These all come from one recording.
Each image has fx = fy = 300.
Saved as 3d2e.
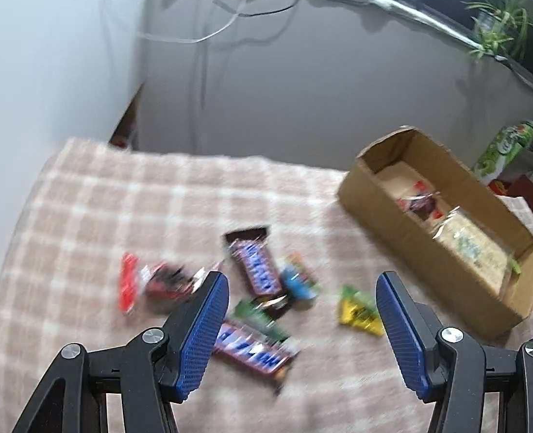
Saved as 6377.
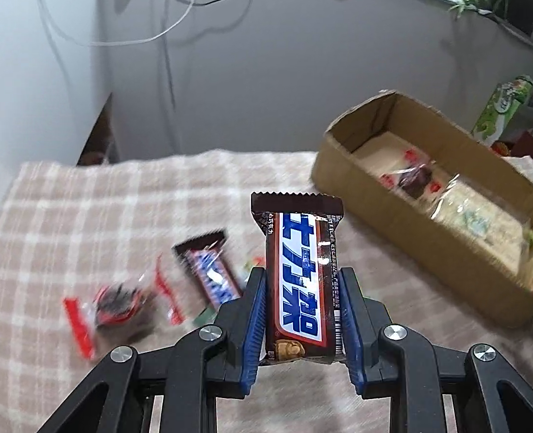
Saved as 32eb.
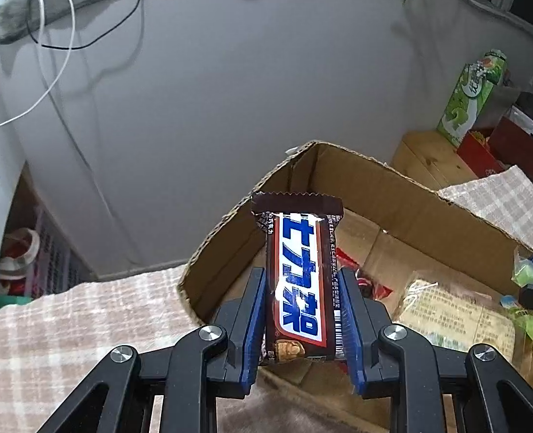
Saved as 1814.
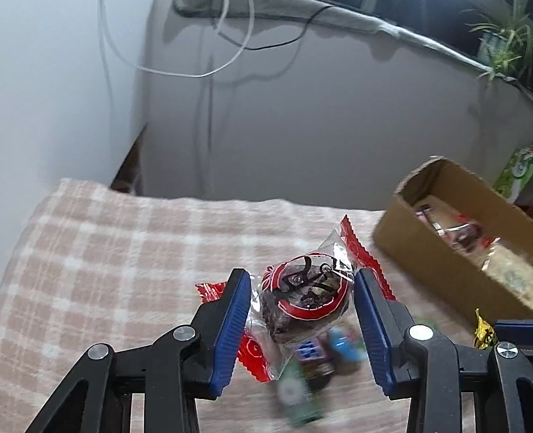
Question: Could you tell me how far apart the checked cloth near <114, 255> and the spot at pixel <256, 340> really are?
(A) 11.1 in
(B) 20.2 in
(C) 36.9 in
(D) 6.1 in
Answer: (D) 6.1 in

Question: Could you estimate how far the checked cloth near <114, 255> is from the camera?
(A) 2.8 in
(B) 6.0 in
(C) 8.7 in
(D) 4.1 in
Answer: (C) 8.7 in

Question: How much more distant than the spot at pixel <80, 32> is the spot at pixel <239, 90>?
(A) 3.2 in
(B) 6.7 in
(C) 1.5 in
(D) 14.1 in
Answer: (D) 14.1 in

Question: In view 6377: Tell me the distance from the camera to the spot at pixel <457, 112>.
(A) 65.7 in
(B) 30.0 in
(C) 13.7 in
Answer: (B) 30.0 in

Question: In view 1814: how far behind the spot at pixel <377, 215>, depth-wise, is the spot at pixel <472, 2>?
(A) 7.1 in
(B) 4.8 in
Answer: (A) 7.1 in

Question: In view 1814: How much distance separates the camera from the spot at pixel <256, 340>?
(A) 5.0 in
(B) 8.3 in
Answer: (A) 5.0 in

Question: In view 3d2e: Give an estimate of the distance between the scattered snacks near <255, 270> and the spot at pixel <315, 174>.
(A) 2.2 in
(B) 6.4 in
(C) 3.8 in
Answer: (B) 6.4 in

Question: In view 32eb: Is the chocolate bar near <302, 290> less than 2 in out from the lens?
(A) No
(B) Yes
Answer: (A) No

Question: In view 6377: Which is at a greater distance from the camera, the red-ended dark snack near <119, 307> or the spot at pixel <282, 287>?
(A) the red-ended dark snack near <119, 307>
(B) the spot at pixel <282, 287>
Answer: (A) the red-ended dark snack near <119, 307>

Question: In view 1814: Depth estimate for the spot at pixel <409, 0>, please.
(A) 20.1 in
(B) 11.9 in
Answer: (A) 20.1 in

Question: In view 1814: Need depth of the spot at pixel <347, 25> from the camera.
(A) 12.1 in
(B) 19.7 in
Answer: (B) 19.7 in

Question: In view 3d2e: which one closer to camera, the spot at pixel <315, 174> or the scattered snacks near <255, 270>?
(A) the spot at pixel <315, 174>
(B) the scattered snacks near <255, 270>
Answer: (B) the scattered snacks near <255, 270>

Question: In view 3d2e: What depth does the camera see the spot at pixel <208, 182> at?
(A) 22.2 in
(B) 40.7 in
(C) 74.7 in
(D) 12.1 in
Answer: (D) 12.1 in

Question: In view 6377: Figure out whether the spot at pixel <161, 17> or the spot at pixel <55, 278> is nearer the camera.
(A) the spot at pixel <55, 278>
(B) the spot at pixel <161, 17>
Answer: (A) the spot at pixel <55, 278>

